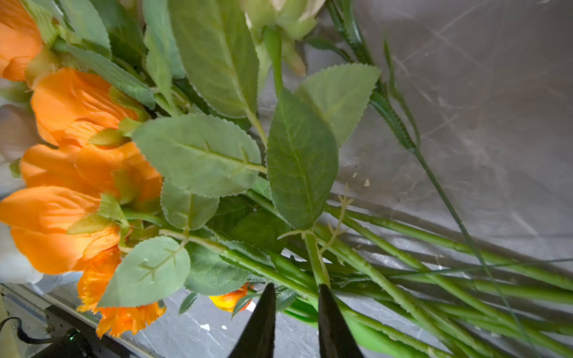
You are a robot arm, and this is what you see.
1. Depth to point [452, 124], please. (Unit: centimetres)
approx. 12 cm
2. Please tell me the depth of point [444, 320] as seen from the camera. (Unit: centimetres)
approx. 12 cm
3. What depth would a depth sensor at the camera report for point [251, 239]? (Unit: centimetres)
approx. 13 cm
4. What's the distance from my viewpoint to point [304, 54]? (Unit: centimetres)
approx. 14 cm
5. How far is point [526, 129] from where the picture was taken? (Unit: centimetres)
approx. 11 cm
